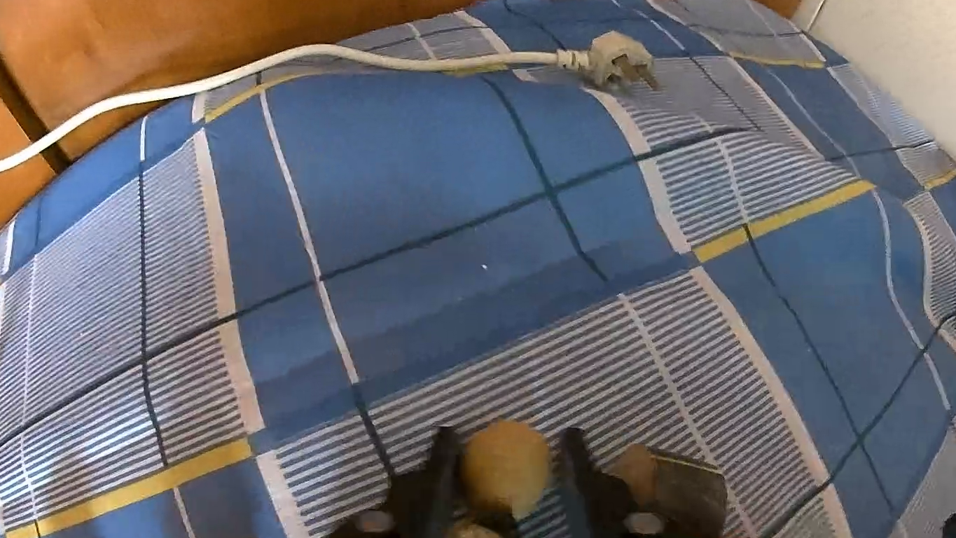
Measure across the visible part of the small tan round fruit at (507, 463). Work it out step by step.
True span ≈ 2.4 cm
Edges: (507, 419), (507, 512)
Span in the image = 512 − 419 = 93 px
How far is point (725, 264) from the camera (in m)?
0.17
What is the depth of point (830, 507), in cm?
12.4
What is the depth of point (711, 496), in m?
0.10
